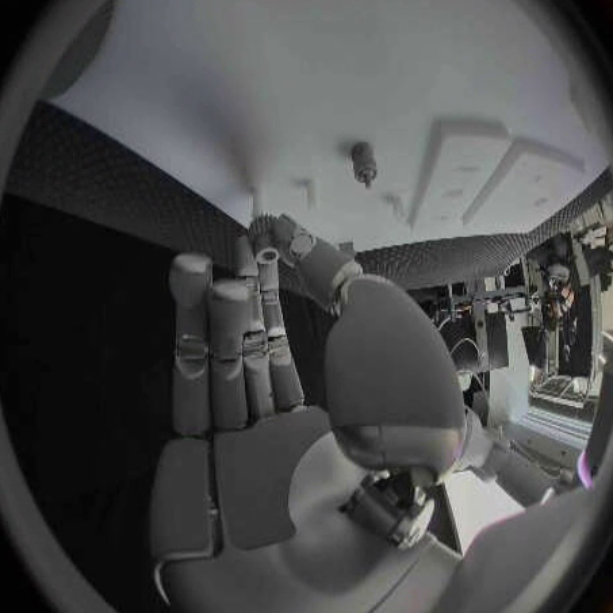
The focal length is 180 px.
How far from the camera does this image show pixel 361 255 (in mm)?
273

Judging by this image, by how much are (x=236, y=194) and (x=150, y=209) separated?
84mm

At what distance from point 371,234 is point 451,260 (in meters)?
0.238

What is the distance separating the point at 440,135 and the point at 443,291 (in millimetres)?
1352

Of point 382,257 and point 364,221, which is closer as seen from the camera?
point 364,221

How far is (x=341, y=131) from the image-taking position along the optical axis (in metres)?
0.082

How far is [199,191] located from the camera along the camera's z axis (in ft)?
0.367

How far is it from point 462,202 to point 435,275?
0.352 m

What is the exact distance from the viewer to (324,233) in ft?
0.638

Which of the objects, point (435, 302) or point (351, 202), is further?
point (435, 302)

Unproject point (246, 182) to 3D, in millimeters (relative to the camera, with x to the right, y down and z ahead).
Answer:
(-42, -70, 113)

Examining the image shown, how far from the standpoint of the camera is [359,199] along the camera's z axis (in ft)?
0.461

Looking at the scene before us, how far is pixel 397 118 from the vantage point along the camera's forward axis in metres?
0.069

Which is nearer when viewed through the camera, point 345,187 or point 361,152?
point 361,152

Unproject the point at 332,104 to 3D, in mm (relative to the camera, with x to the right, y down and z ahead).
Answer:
(12, -77, 67)

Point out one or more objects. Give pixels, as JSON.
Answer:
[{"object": "board", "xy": [325, 89]}]

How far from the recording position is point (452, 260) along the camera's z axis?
0.968 ft

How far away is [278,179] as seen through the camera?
0.115 meters
